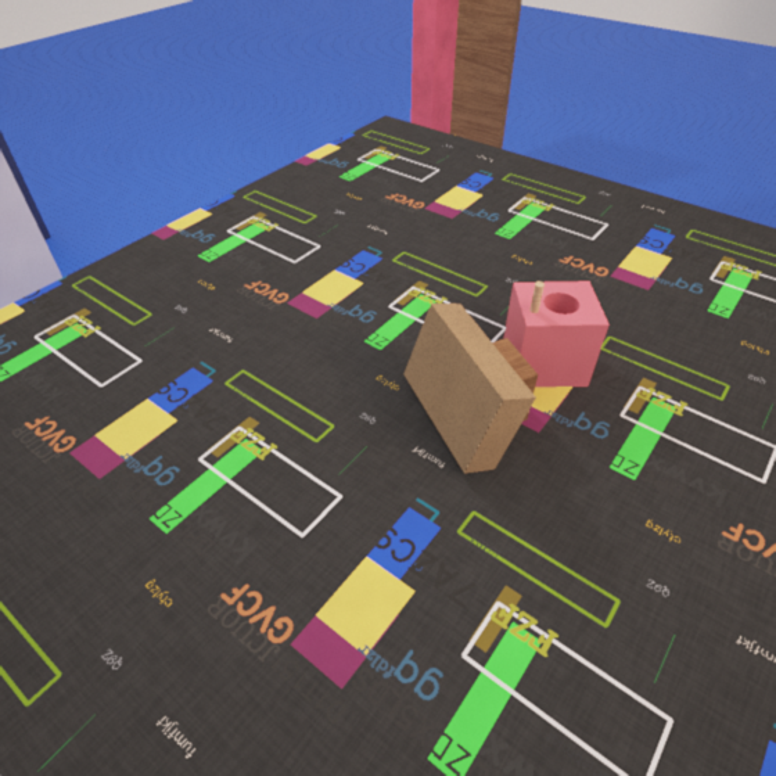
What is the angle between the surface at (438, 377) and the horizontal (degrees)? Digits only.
72
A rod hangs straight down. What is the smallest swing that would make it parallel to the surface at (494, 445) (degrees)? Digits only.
0
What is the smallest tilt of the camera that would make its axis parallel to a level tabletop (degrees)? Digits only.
45
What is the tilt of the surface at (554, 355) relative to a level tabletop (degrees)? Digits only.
90
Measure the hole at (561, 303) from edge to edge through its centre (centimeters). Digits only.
3.3
